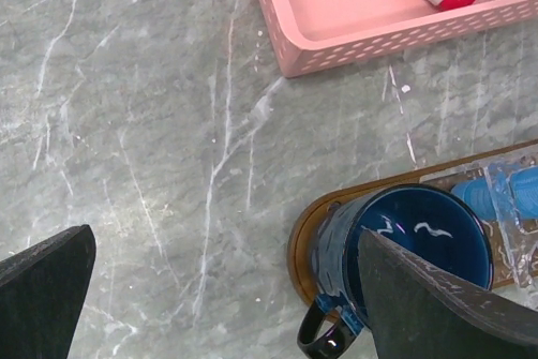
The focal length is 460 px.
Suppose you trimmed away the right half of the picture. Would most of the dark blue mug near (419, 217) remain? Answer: no
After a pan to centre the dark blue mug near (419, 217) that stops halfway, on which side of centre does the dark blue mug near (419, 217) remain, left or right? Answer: right
